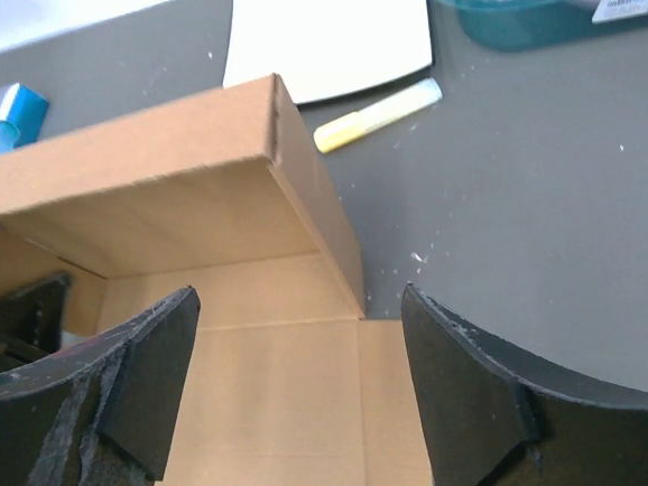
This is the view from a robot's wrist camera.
nearer the camera, point (447, 261) or the yellow marker seen at (378, 115) - Point (447, 261)
point (59, 101) distance from lens - 56 cm
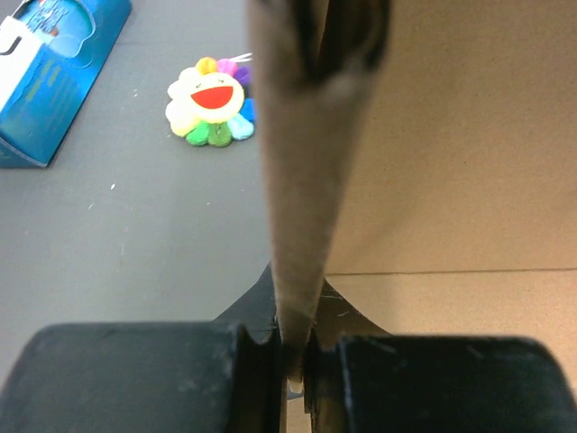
nearer the camera, point (81, 280) or the flower toy seen at (212, 90) - Point (81, 280)
point (123, 220) distance from lens - 22 cm
